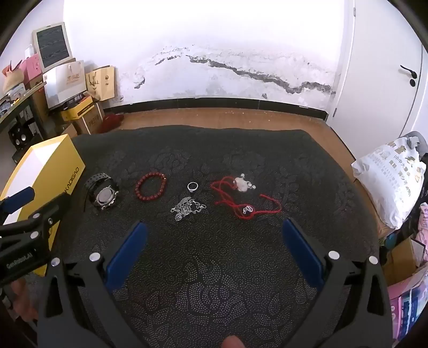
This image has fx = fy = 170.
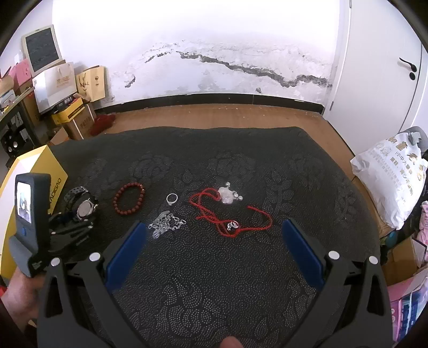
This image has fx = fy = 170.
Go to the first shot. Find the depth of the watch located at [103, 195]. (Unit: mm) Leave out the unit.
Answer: 261
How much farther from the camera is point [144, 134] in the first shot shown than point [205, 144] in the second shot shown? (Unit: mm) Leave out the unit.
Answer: 67
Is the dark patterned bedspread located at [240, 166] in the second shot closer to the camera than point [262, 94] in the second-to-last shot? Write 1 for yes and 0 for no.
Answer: 1
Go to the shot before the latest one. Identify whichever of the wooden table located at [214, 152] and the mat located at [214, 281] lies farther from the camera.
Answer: wooden table
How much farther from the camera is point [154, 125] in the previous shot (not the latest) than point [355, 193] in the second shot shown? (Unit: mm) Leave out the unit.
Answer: 1054
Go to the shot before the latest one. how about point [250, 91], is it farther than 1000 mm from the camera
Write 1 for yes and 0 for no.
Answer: 1
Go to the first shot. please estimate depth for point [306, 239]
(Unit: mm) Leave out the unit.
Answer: 79
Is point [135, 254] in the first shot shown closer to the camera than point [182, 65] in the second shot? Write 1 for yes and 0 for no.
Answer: 1
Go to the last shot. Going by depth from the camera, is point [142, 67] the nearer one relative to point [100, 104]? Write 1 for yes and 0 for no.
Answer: 1
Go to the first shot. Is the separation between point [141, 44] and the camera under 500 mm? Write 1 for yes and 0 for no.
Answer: 0
